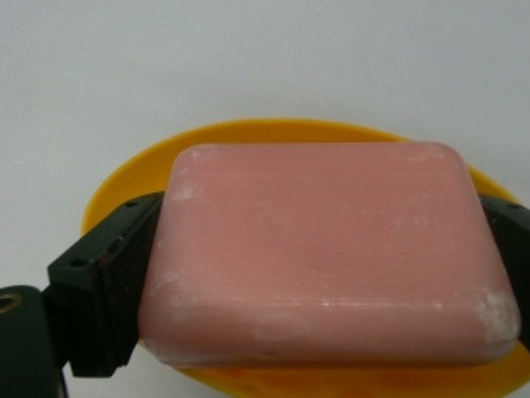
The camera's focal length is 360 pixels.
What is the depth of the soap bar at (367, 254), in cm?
7.4
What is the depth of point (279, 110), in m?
0.18
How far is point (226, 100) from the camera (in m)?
0.18
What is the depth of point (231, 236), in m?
0.07
